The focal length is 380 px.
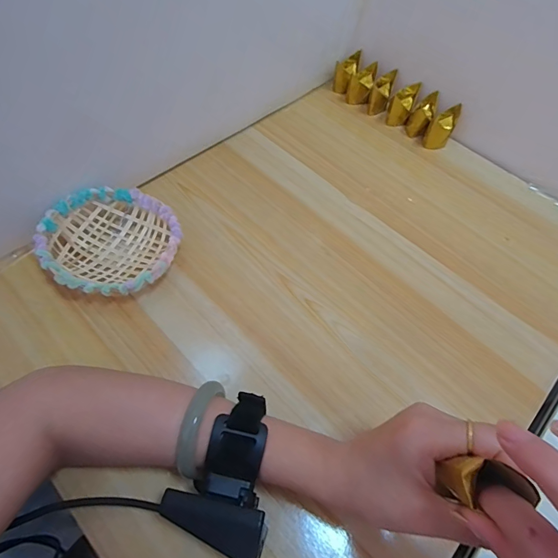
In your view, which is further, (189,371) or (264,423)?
(189,371)

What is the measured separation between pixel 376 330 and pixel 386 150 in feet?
0.911

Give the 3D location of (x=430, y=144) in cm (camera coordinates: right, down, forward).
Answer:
(20.4, -18.2, 51.5)

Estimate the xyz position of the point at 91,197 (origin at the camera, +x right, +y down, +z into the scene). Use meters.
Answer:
(-0.192, -0.083, 0.390)

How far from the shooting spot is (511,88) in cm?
85.5

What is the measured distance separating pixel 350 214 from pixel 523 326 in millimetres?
214

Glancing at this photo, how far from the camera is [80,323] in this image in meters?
0.347

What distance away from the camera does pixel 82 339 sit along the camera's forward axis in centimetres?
34.1

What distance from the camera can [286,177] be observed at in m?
0.474

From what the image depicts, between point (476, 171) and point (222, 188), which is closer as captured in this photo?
point (222, 188)

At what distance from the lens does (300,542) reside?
271 millimetres

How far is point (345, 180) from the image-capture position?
474 millimetres

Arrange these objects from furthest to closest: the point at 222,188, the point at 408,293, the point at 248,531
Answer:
1. the point at 222,188
2. the point at 408,293
3. the point at 248,531

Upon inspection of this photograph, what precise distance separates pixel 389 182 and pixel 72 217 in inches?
14.37

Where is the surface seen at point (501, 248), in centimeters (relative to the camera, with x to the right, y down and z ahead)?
(25.1, -3.4, 43.1)

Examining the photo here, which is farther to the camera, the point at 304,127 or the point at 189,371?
the point at 304,127

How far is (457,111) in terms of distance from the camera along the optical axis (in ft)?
1.674

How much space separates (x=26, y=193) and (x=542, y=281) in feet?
2.048

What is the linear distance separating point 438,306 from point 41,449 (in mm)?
358

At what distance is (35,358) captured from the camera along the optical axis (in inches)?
12.60

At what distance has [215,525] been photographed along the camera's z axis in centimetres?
24.7

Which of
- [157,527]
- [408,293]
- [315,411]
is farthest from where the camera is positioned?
[408,293]

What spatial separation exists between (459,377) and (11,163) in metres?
0.521
